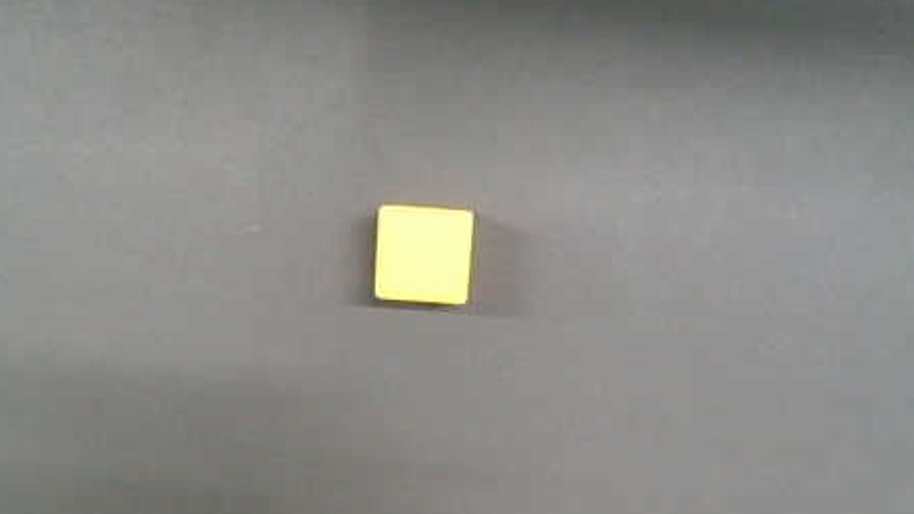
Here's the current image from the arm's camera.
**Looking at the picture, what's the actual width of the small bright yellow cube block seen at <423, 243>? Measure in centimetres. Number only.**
5.1

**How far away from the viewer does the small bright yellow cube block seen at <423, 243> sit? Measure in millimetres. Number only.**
429

